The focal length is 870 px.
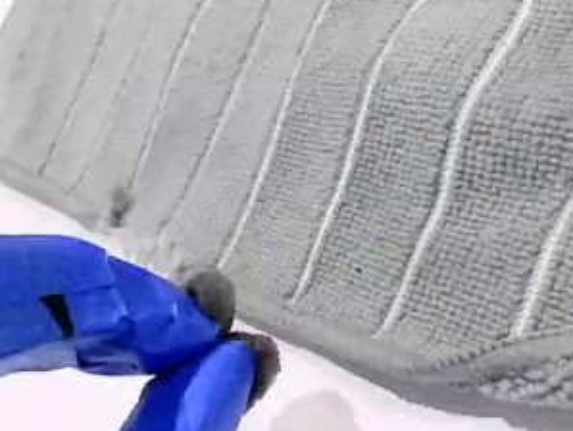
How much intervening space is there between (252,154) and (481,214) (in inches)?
2.57

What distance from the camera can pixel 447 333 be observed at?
147 mm

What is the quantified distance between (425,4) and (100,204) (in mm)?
111

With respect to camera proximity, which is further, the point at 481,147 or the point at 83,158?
the point at 83,158

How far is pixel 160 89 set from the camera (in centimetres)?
24.0

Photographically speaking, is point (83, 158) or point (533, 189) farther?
point (83, 158)

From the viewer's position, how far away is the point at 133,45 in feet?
0.86

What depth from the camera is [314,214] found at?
0.585 feet

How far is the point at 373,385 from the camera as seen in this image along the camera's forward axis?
15.9 cm

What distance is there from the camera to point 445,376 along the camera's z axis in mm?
144

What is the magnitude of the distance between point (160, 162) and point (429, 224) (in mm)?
93

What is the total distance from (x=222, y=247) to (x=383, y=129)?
4.8cm

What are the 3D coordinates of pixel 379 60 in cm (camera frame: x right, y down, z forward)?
(1.9, -3.1, 17.6)

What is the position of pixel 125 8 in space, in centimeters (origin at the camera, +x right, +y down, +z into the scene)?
(-4.9, -6.3, 27.3)

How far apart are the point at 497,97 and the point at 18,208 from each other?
7.15 inches

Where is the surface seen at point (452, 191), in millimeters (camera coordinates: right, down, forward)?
(30, -4, 155)

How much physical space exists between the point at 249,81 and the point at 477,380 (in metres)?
0.10

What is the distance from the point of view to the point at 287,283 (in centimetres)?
17.8

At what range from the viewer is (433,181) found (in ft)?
0.52

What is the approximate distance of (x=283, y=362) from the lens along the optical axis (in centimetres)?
17.7
